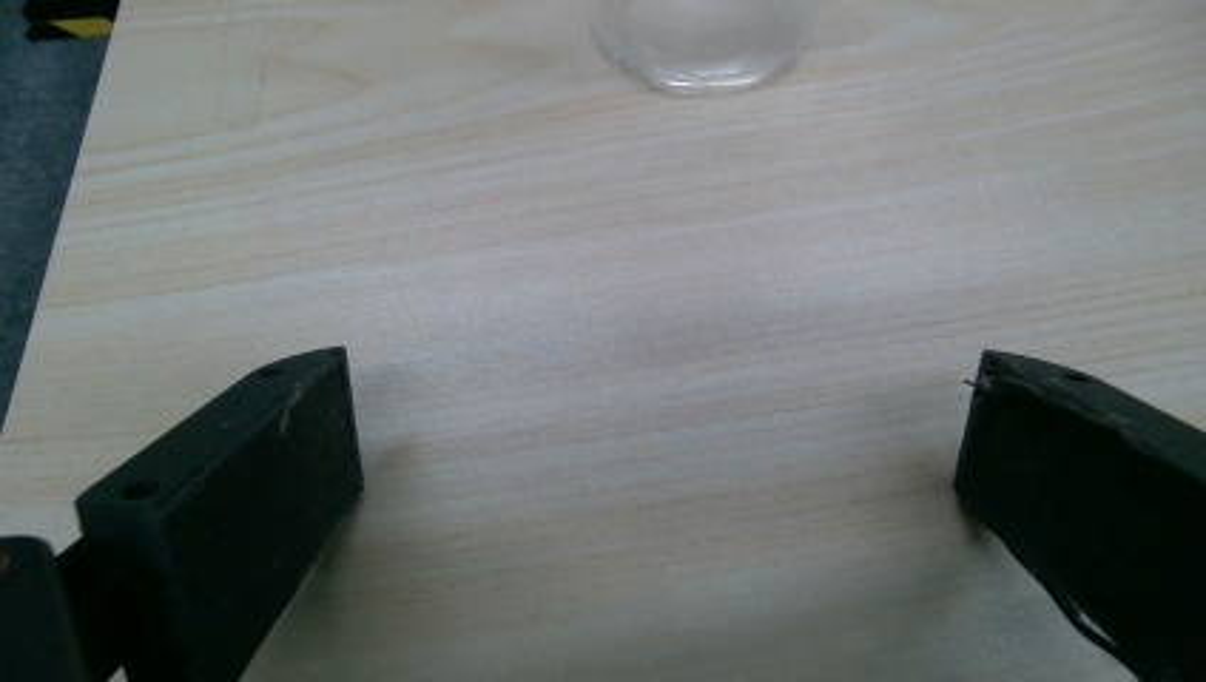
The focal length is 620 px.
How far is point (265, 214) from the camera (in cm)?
12.1
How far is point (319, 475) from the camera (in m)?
0.077
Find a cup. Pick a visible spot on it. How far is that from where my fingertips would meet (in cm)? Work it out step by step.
Where the fingertips would meet: pixel (659, 376), depth ≈ 11.2 cm
Cup: pixel (698, 46), depth ≈ 13.8 cm
Forward = object depth − fingertip depth = 13.8 − 11.2 = 2.6 cm
Right of the fingertips ≈ 1.1 cm
Down from the fingertips ≈ -7.2 cm
Distance = √(forward² + right² + down²) = √(2.6² + 1.1² + (-7.2)²) = 7.7 cm
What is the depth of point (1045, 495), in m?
0.072
